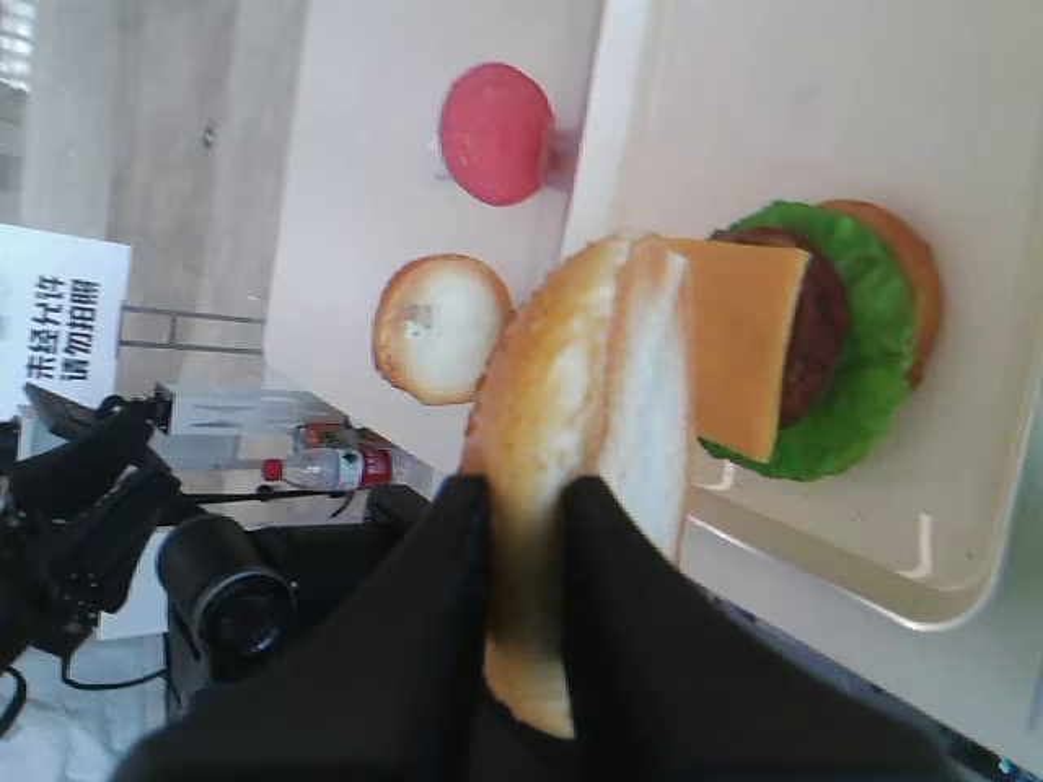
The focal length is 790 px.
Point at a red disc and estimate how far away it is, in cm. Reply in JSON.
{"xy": [497, 118], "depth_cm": 46.0}
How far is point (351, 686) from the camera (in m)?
0.066
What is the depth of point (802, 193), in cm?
37.0
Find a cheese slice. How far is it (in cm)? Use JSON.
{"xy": [747, 285], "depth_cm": 32.4}
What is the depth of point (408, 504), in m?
0.612
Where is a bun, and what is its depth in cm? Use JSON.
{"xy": [589, 386], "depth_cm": 11.8}
